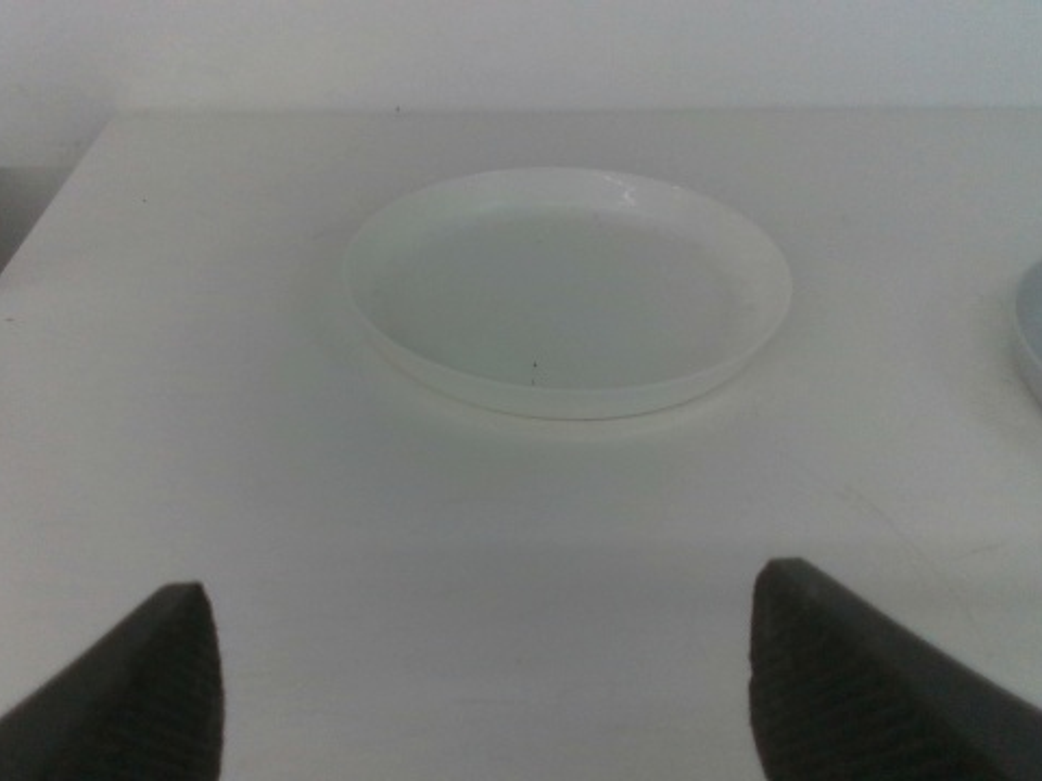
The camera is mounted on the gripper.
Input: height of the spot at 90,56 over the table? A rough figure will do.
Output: roughly 4 centimetres
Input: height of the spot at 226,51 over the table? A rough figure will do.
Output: roughly 4 centimetres
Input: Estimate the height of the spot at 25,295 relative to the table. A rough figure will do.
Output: roughly 0 centimetres
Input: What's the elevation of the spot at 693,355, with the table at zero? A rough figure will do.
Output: roughly 0 centimetres
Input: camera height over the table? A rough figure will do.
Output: roughly 22 centimetres
